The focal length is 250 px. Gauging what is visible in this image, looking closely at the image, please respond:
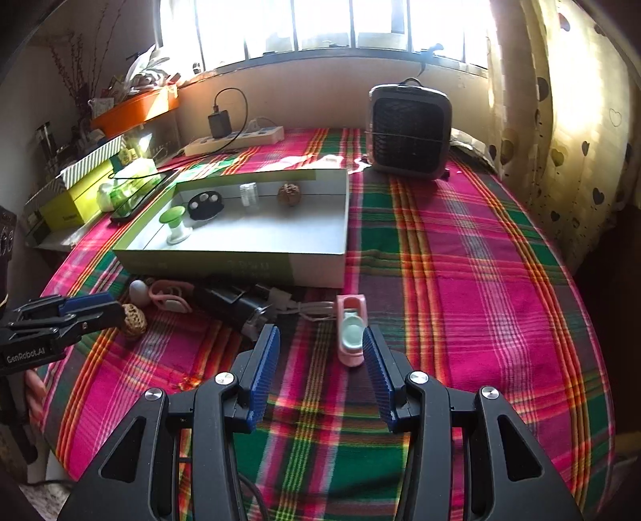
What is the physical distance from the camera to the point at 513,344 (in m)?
0.14

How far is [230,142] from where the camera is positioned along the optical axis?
481 millimetres

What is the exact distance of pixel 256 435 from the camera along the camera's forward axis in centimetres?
11.7

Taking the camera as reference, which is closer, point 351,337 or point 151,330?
point 351,337

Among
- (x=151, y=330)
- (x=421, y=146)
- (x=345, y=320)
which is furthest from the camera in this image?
(x=421, y=146)

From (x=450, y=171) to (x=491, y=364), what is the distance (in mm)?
330

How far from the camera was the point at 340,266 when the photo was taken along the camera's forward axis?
0.17m

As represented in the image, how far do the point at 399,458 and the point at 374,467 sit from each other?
0.01 m

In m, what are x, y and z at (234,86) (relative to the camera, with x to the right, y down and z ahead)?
(-0.229, -0.495, 0.507)

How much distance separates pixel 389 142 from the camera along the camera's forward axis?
0.955 ft

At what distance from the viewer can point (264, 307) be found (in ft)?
0.52

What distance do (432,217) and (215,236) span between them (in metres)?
0.24

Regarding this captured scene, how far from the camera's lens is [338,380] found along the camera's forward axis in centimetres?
14.0

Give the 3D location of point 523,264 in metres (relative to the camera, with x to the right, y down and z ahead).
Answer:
(0.215, -0.005, 0.193)

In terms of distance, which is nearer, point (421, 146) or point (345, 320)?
point (345, 320)

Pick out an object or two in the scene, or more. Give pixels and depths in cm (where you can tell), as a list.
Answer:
- pink toy [351,333]: 13.9 cm
- small dark heater [409,128]: 26.6 cm
- curtain [561,120]

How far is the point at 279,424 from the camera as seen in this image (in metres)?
0.12

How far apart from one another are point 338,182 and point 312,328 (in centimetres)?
18.0
